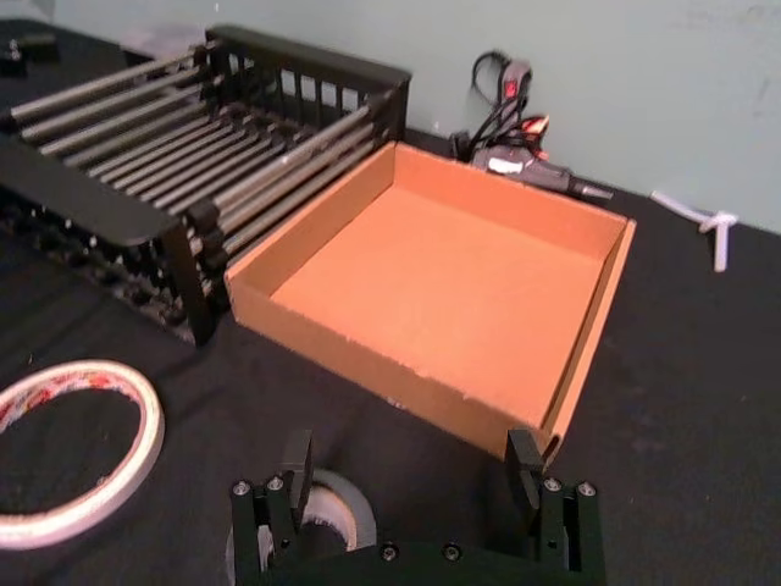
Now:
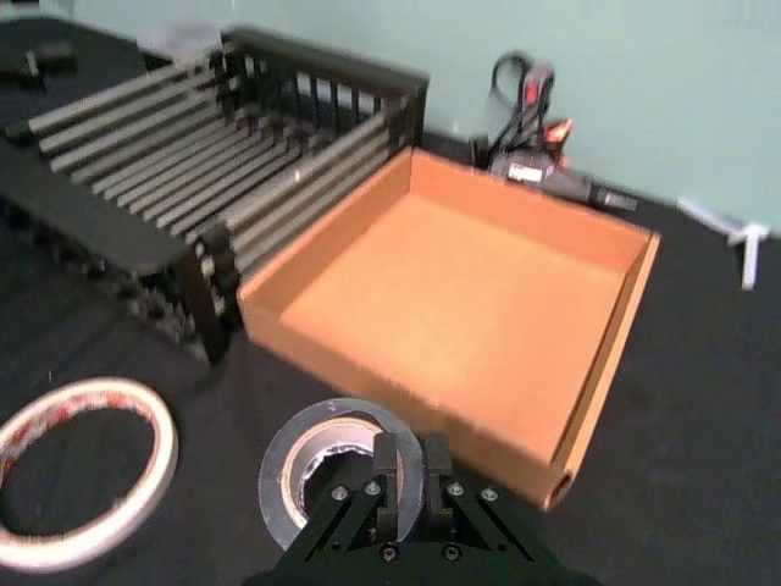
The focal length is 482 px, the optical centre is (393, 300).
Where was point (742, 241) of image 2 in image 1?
[713, 227]
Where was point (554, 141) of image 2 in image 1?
[533, 132]
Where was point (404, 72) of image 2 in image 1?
[387, 67]
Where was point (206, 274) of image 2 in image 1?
[195, 251]
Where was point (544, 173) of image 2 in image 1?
[524, 165]
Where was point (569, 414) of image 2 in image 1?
[554, 388]
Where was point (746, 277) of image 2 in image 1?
[718, 260]
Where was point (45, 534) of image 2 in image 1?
[28, 512]
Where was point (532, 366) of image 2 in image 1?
[517, 345]
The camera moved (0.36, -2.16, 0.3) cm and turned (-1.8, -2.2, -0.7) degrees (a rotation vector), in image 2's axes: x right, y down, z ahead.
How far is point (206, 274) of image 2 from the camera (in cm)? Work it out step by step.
Same point in image 1: (195, 251)
Lens distortion: small
Corrected for the turn = (195, 251) rotated by (1.8, 2.2, 0.7) degrees = (216, 234)
Disparity in y = 234 − 274 = -40 px
Pixels from centre = 234 − 300 = -66 px
Depth = (focal length × move down − pixels from centre × move ahead) / disparity = (482 × (-2.16) − (-66) × 0.3) / (-40) = (-1041.12 − (-19.8)) / (-40) = -1021.32 / (-40) = 25.5 cm
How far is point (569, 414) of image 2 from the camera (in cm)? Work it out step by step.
Same point in image 1: (554, 388)
Lens distortion: small
Corrected for the turn = (554, 388) rotated by (1.8, 2.2, 0.7) degrees = (573, 376)
Disparity in y = 376 − 414 = -38 px
Pixels from centre = 376 − 300 = 76 px
Depth = (focal length × move down − pixels from centre × move ahead) / disparity = (482 × (-2.16) − 76 × 0.3) / (-38) = (-1041.12 − 22.8) / (-38) = -1063.92 / (-38) = 28.0 cm
